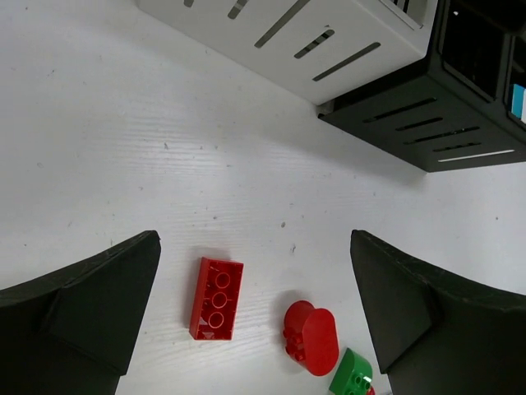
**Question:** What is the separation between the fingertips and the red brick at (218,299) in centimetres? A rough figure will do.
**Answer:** 14

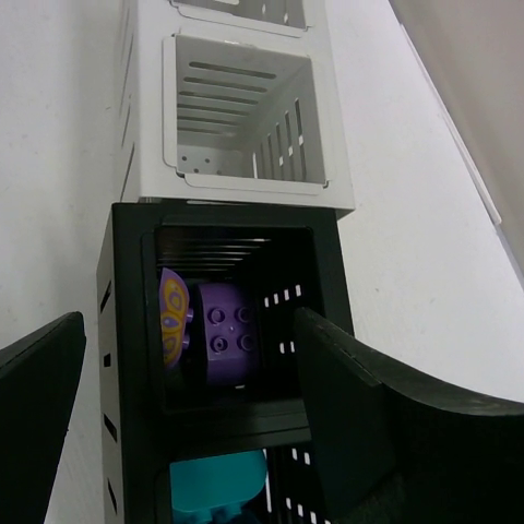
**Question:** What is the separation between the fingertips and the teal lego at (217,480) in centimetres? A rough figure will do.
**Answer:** 11

